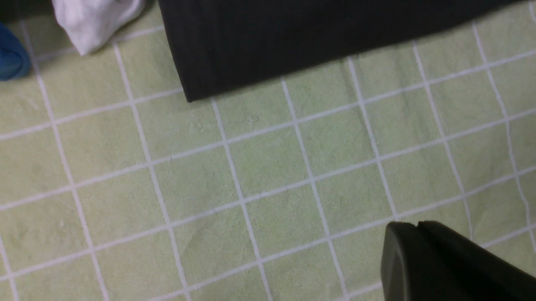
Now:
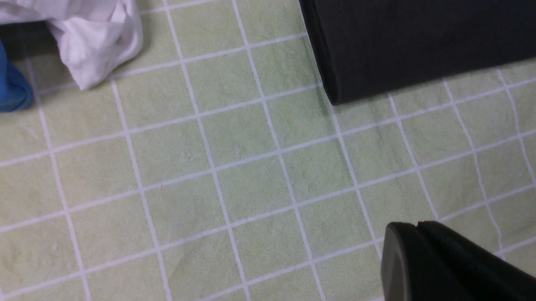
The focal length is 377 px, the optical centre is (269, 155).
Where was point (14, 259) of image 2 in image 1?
[21, 236]
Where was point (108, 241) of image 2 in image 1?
[117, 217]
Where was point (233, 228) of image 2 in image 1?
[247, 203]
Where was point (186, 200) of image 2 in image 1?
[198, 174]
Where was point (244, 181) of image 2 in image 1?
[258, 154]
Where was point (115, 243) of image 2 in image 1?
[124, 218]
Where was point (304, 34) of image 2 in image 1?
out of view
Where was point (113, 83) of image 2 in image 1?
[115, 48]
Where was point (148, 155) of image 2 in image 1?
[155, 127]
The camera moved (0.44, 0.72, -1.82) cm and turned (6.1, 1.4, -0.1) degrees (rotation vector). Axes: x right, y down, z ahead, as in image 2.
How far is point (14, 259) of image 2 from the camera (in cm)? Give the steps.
Match in image 1: (21, 236)
Lens distortion: small
Without the rotation = (21, 236) rotated by (-6.1, -1.4, 0.1) degrees = (0, 280)
Disparity in y = 280 - 259 = 21 px
Pixels from centre = 280 - 155 = 125 px
Depth = (focal length · move down - pixels from centre · move ahead) / disparity = (377 · 0.72 - 125 · (-1.82)) / 21 = (271.44 - (-227.5)) / 21 = 498.94 / 21 = 23.8 cm
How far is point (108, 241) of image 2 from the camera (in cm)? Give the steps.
Match in image 1: (117, 217)
Lens distortion: small
Without the rotation = (117, 217) rotated by (-6.1, -1.4, 0.1) degrees = (102, 260)
Disparity in y = 260 - 241 = 19 px
Pixels from centre = 260 - 155 = 105 px
Depth = (focal length · move down - pixels from centre · move ahead) / disparity = (377 · 0.72 - 105 · (-1.82)) / 19 = (271.44 - (-191.1)) / 19 = 462.54 / 19 = 24.3 cm
